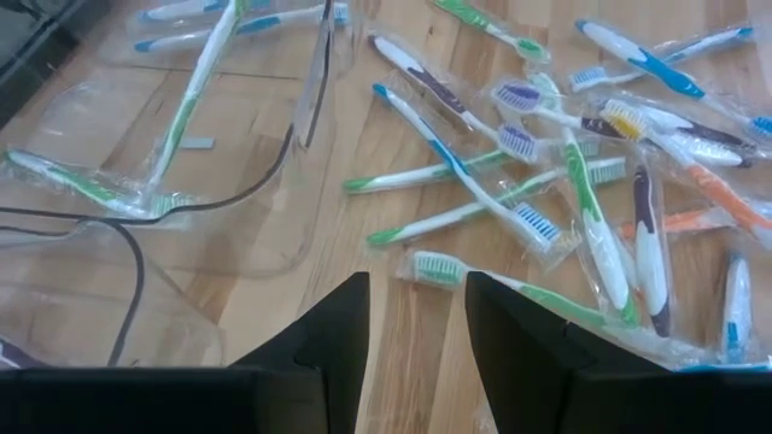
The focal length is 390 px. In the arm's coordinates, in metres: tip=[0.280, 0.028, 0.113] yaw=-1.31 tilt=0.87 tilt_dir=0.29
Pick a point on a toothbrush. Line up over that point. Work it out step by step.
Toothbrush: at (528, 48)
Where the gripper would land: (414, 366)
Gap right in the image ≈ 0.105 m
Gap up in the image ≈ 0.257 m
Image right, in the arm's axes = (cos(yaw), sin(yaw)) = (cos(-1.31), sin(-1.31)) = (0.258, -0.966)
Image up, in the arm's axes = (-sin(yaw), cos(yaw)) = (0.966, 0.258)
Move = gap right * image right + gap up * image up = 0.105 * (0.258, -0.966) + 0.257 * (0.966, 0.258) = (0.275, -0.035) m
Goal = tip + move = (0.280, 0.028) + (0.275, -0.035) = (0.555, -0.007) m
Distance to move = sqrt(0.275^2 + (-0.035)^2) = 0.277 m
Already lined up (within 0.02 m)? 0.277 >= 0.02, so no
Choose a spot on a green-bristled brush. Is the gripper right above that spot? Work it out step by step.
Green-bristled brush: at (436, 269)
Where the gripper would land: (414, 366)
Gap right in the image ≈ 0.013 m
Gap up in the image ≈ 0.052 m
Image right, in the arm's axes = (cos(yaw), sin(yaw)) = (cos(-1.31), sin(-1.31)) = (0.258, -0.966)
Image up, in the arm's axes = (-sin(yaw), cos(yaw)) = (0.966, 0.258)
Move = gap right * image right + gap up * image up = 0.013 * (0.258, -0.966) + 0.052 * (0.966, 0.258) = (0.054, 0.001) m
Goal = tip + move = (0.280, 0.028) + (0.054, 0.001) = (0.334, 0.029) m
Distance to move = sqrt(0.054^2 + 0.001^2) = 0.054 m
Lined up (within 0.02 m)? 0.054 >= 0.02, so no
